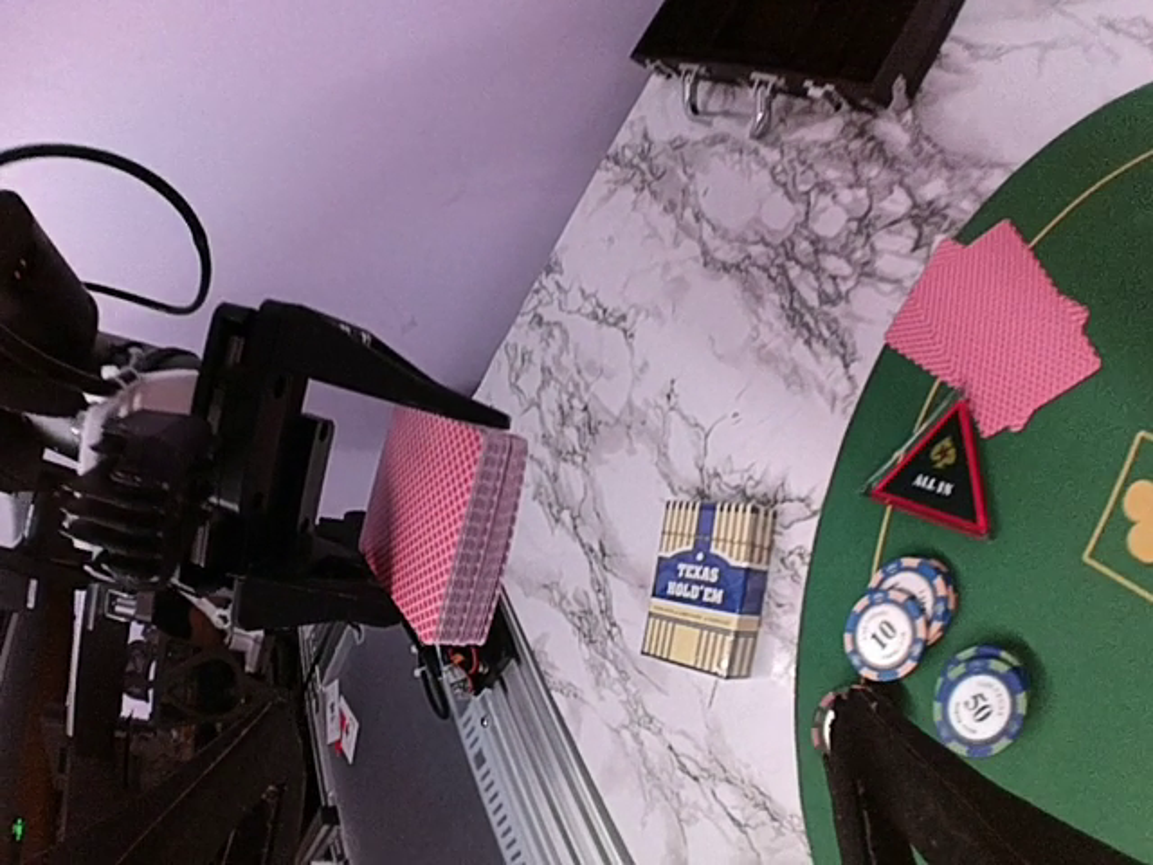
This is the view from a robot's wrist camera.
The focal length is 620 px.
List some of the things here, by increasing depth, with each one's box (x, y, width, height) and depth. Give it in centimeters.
- blue poker chip: [933, 645, 96, 114]; 18.6 cm
- blue poker chip: [870, 557, 87, 88]; 22.3 cm
- blue poker chip: [843, 587, 85, 94]; 22.9 cm
- black triangular all-in button: [870, 400, 121, 137]; 23.7 cm
- black case: [632, 0, 332, 106]; 29.4 cm
- Texas Hold'em card box: [641, 501, 132, 177]; 31.1 cm

